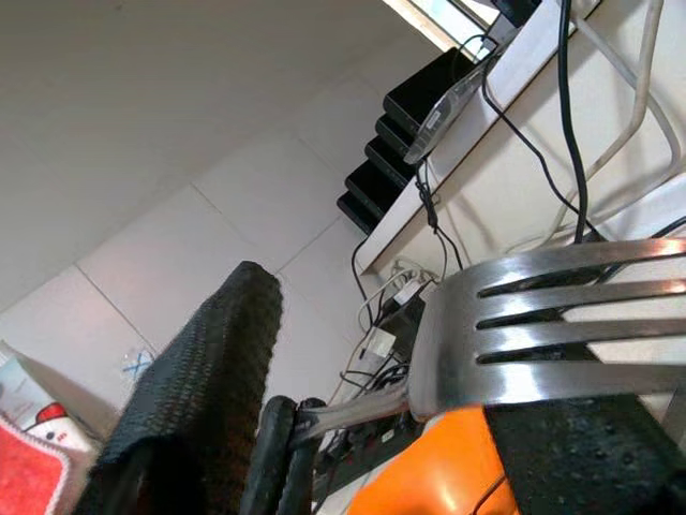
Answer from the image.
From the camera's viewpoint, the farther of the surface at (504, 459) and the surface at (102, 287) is the surface at (102, 287).
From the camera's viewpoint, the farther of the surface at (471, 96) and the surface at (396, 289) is the surface at (396, 289).
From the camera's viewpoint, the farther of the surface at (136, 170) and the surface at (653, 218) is the surface at (136, 170).
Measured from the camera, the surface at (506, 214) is 23.0 inches away.
